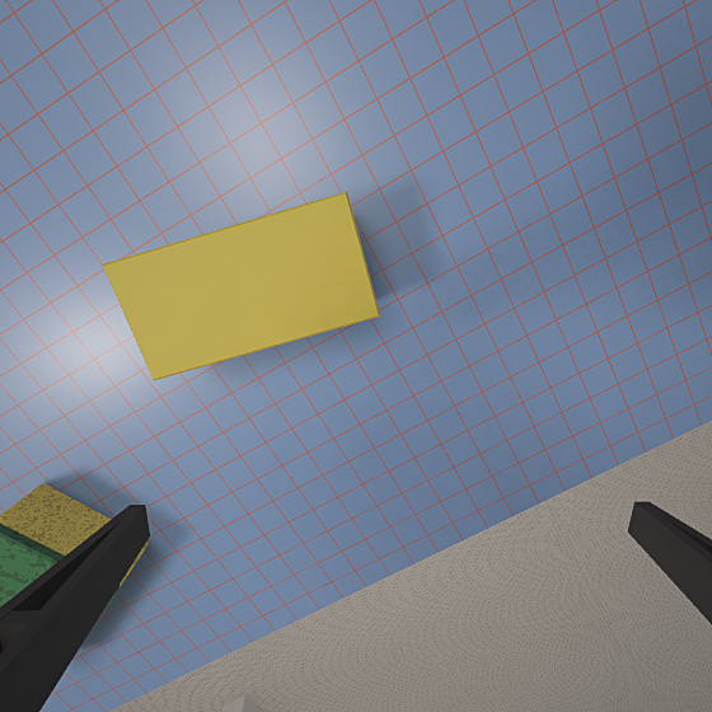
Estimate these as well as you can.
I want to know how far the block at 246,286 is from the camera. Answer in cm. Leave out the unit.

14.9

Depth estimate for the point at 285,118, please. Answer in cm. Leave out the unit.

17.9

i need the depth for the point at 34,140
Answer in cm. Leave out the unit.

17.8

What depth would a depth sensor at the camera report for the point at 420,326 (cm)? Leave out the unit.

20.6

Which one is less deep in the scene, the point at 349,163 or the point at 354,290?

point at 354,290

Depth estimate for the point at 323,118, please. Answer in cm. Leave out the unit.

18.0

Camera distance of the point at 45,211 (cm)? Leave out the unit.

18.6

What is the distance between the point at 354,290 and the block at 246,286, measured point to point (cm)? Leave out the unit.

4.1

